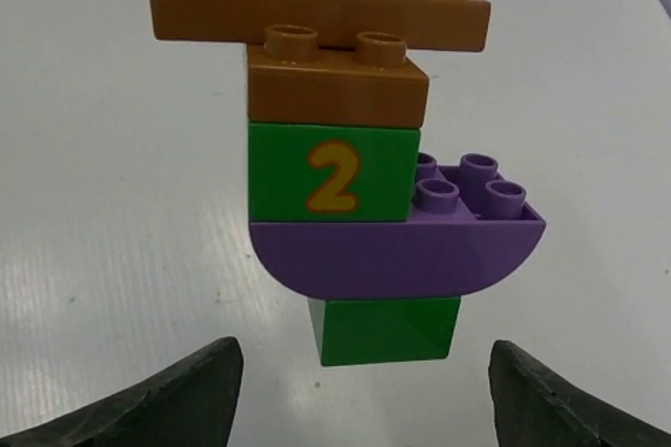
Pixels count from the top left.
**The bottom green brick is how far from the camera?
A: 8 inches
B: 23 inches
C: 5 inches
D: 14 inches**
C

